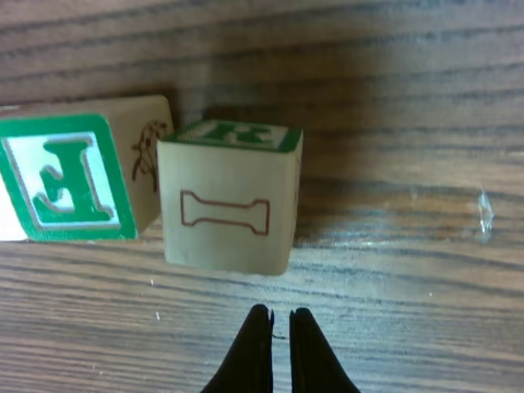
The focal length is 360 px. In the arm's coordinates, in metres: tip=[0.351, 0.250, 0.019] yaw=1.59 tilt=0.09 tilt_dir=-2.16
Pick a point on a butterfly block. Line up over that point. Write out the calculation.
Butterfly block: at (52, 170)
Going straight down, the gripper lands at: (297, 272)
Gap right in the picture ≈ -0.054 m
Gap up in the picture ≈ 0.043 m
Picture right, in the arm's axes = (cos(yaw), sin(yaw)) = (cos(1.59), sin(1.59)) = (-0.019, 1.000)
Picture up, in the arm's axes = (-sin(yaw), cos(yaw)) = (-1.000, -0.019)
Move = gap right × picture right + gap up × picture up = -0.054 × (-0.019, 1.000) + 0.043 × (-1.000, -0.019) = (-0.042, -0.055) m
New position = tip + move = (0.351, 0.250) + (-0.042, -0.055) = (0.309, 0.195) m
Distance to move = √((-0.042)² + (-0.055)²) = 0.069 m
Already lined up (within 0.02 m)? 0.069 ≥ 0.02, so no
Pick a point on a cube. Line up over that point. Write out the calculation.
Cube: at (230, 162)
Going straight down, the gripper lands at: (297, 272)
Gap right in the picture ≈ -0.013 m
Gap up in the picture ≈ 0.045 m
Picture right, in the arm's axes = (cos(yaw), sin(yaw)) = (cos(1.59), sin(1.59)) = (-0.019, 1.000)
Picture up, in the arm's axes = (-sin(yaw), cos(yaw)) = (-1.000, -0.019)
Move = gap right × picture right + gap up × picture up = -0.013 × (-0.019, 1.000) + 0.045 × (-1.000, -0.019) = (-0.045, -0.014) m
New position = tip + move = (0.351, 0.250) + (-0.045, -0.014) = (0.306, 0.236) m
Distance to move = √((-0.045)² + (-0.014)²) = 0.047 m
Already lined up (within 0.02 m)? 0.047 ≥ 0.02, so no
